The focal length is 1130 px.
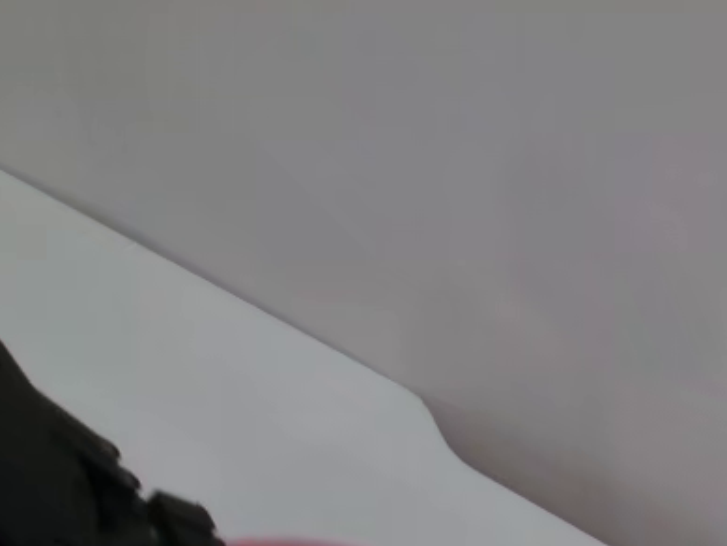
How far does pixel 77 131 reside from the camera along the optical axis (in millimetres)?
641

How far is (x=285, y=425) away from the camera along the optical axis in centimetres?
53.0

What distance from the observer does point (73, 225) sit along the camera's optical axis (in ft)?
2.20

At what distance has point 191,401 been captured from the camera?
0.54m

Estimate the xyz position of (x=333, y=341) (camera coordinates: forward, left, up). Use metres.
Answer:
(0.577, 0.015, -0.035)

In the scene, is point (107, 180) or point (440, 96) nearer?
point (440, 96)

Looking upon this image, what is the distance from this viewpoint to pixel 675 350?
1.418 feet

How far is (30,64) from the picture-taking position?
640 millimetres

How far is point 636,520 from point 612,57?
0.21 m

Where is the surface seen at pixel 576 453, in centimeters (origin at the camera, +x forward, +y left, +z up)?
(49.5, -9.4, -8.0)

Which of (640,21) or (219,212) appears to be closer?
(640,21)

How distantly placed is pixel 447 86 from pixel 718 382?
0.15 metres

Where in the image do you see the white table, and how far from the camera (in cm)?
[262,399], 54.5 cm

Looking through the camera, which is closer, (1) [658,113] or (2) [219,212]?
(1) [658,113]

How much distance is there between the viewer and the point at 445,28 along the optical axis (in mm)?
437

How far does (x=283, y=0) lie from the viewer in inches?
19.25

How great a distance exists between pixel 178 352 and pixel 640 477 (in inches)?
9.34
